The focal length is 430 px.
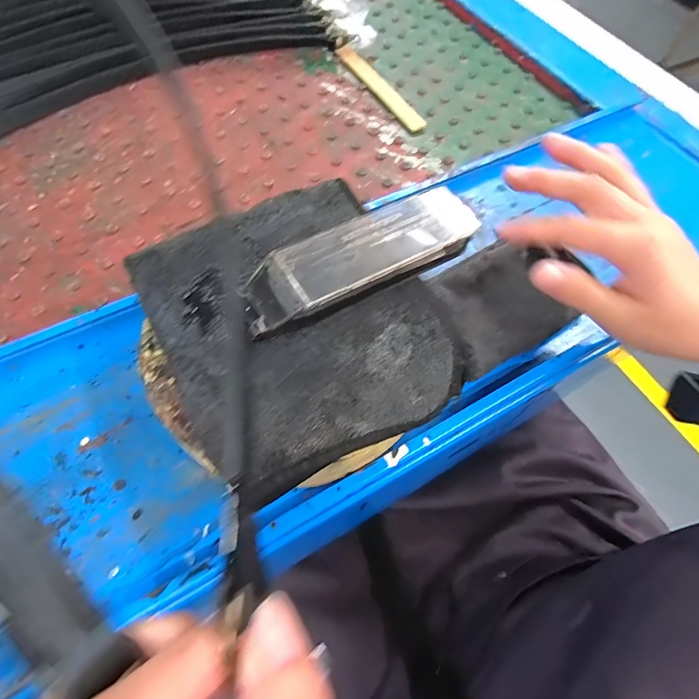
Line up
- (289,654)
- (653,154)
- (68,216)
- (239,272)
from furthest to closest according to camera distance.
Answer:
(653,154), (68,216), (239,272), (289,654)

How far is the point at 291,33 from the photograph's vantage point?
531 millimetres

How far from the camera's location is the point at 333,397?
21.6cm

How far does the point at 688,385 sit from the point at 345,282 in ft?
0.830

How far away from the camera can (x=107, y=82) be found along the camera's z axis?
1.574 ft

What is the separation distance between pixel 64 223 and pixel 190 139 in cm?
15.0

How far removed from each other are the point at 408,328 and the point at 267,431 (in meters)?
0.096

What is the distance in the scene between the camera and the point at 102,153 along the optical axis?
0.430 m

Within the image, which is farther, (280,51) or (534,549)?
(280,51)

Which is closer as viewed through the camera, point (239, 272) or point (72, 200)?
point (239, 272)

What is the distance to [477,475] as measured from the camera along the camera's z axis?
1.587 feet

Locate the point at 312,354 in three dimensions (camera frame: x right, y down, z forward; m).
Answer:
(-0.020, 0.003, 0.233)

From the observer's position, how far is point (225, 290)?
0.824 ft

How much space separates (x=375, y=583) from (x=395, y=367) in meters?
0.334

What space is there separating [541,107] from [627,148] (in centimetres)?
11.3

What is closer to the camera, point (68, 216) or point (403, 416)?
point (403, 416)

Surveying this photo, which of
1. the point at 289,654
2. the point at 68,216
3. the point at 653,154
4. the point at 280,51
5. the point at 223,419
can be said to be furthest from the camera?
the point at 280,51

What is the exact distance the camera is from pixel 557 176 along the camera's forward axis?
0.786 feet

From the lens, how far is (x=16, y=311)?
34.1 centimetres

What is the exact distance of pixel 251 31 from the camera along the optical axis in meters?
0.532

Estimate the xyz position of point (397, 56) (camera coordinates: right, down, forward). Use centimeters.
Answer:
(6.1, -36.8, 54.1)

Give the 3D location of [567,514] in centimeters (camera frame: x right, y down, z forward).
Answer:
(23.4, 17.8, 46.2)

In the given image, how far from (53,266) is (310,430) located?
11.88 inches
